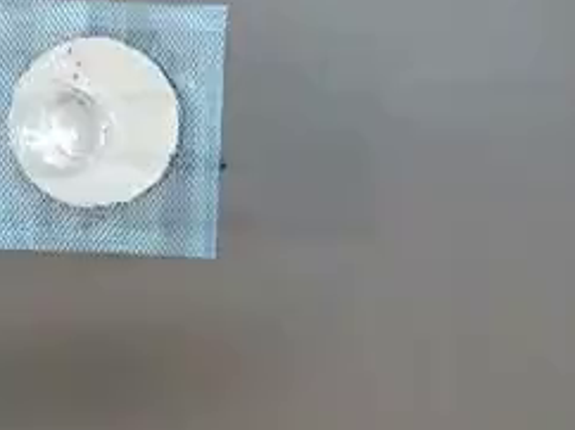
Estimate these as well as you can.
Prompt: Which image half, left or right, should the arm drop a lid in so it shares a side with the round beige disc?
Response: left

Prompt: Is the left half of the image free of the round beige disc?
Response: no

